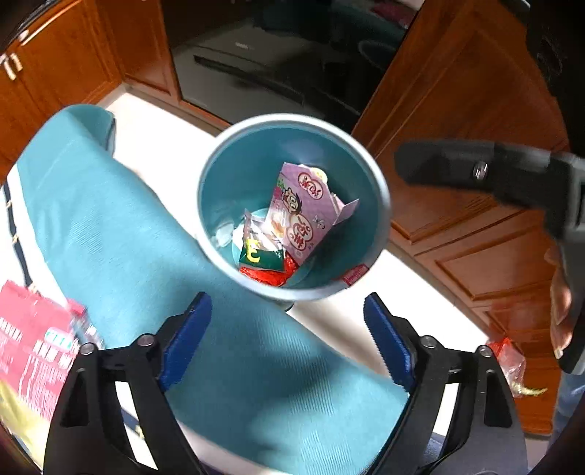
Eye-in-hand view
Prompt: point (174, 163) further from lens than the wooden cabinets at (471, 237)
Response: yes

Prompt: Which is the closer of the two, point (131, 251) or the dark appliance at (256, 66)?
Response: point (131, 251)

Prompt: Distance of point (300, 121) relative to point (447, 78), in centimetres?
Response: 24.3 cm

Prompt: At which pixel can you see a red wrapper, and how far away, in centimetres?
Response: (266, 276), 37.9 cm

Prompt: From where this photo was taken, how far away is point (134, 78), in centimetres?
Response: 64.0 cm

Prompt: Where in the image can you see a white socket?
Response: I can't see the white socket here.

